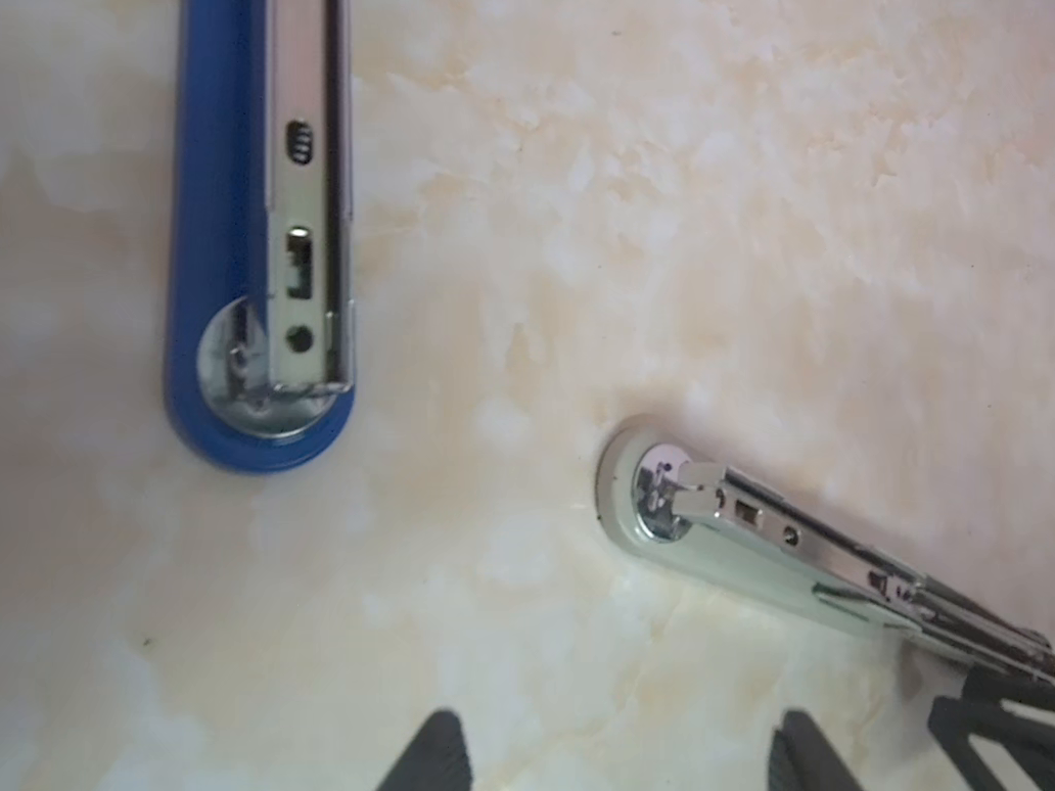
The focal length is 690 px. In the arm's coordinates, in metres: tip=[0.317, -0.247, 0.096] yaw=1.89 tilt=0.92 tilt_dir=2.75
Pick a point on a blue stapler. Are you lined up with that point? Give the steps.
Blue stapler: at (213, 117)
Going straight down, the gripper lands at: (360, 650)
Offset right in the image: about -0.042 m
Offset up in the image: about 0.106 m
Image right, in the arm's axes = (cos(yaw), sin(yaw)) = (cos(1.89), sin(1.89)) = (-0.314, 0.949)
Image up, in the arm's axes = (-sin(yaw), cos(yaw)) = (-0.949, -0.314)
Move = offset right * image right + offset up * image up = -0.042 * (-0.314, 0.949) + 0.106 * (-0.949, -0.314) = (-0.087, -0.073) m
Goal = tip + move = (0.317, -0.247) + (-0.087, -0.073) = (0.230, -0.320) m
Length of the move = sqrt((-0.087)^2 + (-0.073)^2) = 0.114 m
Lined up (within 0.02 m)? 0.114 >= 0.02, so no
